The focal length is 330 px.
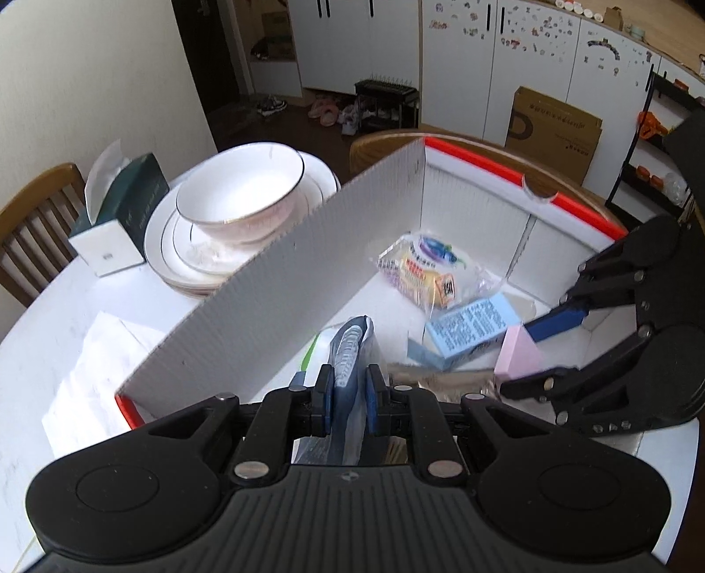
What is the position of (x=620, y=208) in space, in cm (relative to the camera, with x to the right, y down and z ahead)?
(147.4, -46.5, 130.6)

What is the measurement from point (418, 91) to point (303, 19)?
3.207 feet

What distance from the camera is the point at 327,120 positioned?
6.622 feet

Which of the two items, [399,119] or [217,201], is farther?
[399,119]

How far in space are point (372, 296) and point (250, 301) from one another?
12.4 centimetres

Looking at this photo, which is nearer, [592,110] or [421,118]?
[592,110]

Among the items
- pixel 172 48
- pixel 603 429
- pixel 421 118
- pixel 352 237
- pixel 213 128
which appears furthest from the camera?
pixel 213 128

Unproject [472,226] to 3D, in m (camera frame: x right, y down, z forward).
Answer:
(0.107, -0.059, 0.272)

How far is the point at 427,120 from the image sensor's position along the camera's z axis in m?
1.745

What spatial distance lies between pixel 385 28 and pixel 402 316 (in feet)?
6.288

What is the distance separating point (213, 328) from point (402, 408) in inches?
4.65

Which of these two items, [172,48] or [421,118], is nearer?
[172,48]

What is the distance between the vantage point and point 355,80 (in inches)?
72.21

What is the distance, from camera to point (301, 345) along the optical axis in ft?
0.844

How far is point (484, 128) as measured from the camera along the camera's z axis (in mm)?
1543

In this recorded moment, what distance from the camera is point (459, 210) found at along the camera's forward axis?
27.0 centimetres

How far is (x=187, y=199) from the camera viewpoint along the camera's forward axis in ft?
0.849

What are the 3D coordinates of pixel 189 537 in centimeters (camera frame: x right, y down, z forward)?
(-2.6, 3.9, 3.8)

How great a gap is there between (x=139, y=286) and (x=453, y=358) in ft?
1.077

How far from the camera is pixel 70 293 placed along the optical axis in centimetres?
32.5

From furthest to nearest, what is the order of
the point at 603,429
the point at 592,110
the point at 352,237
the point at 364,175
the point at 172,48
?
1. the point at 592,110
2. the point at 172,48
3. the point at 352,237
4. the point at 364,175
5. the point at 603,429

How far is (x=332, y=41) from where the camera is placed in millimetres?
1674

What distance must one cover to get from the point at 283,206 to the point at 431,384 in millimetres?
169
